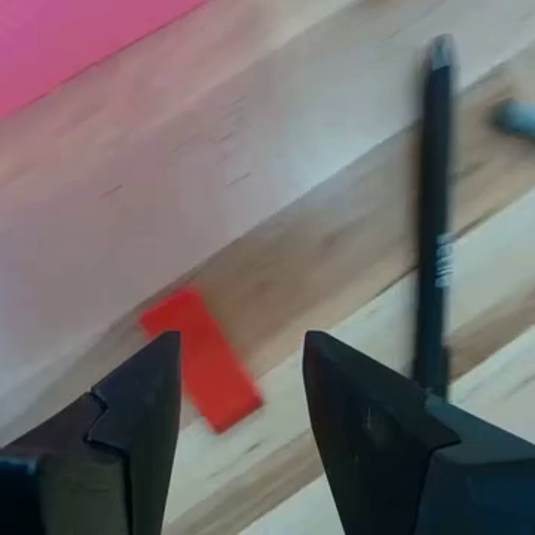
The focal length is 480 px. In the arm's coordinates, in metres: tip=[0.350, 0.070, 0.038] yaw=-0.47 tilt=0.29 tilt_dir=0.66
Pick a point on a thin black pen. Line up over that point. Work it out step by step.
Thin black pen: at (434, 223)
Where the gripper would land: (217, 315)
Error right in the image: about 0.073 m
Error up in the image: about 0.031 m
Image right, in the arm's axes = (cos(yaw), sin(yaw)) = (cos(-0.47), sin(-0.47)) = (0.892, -0.453)
Image up, in the arm's axes = (-sin(yaw), cos(yaw)) = (0.453, 0.892)
Move = error right * image right + error up * image up = 0.073 * (0.892, -0.453) + 0.031 * (0.453, 0.892) = (0.079, -0.005) m
New position = tip + move = (0.350, 0.070) + (0.079, -0.005) = (0.429, 0.065) m
Distance to move = sqrt(0.079^2 + (-0.005)^2) = 0.079 m
Already lined up (within 0.02 m)? 0.079 >= 0.02, so no
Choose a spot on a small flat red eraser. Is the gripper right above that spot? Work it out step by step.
Small flat red eraser: at (202, 358)
Where the gripper would land: (217, 315)
Error right in the image: about -0.005 m
Error up in the image: about -0.014 m
Image right, in the arm's axes = (cos(yaw), sin(yaw)) = (cos(-0.47), sin(-0.47)) = (0.892, -0.453)
Image up, in the arm's axes = (-sin(yaw), cos(yaw)) = (0.453, 0.892)
Move = error right * image right + error up * image up = -0.005 * (0.892, -0.453) + (-0.014) * (0.453, 0.892) = (-0.011, -0.010) m
New position = tip + move = (0.350, 0.070) + (-0.011, -0.010) = (0.339, 0.060) m
Distance to move = sqrt((-0.011)^2 + (-0.010)^2) = 0.015 m
Lined up (within 0.02 m)? 0.015 < 0.02, so yes
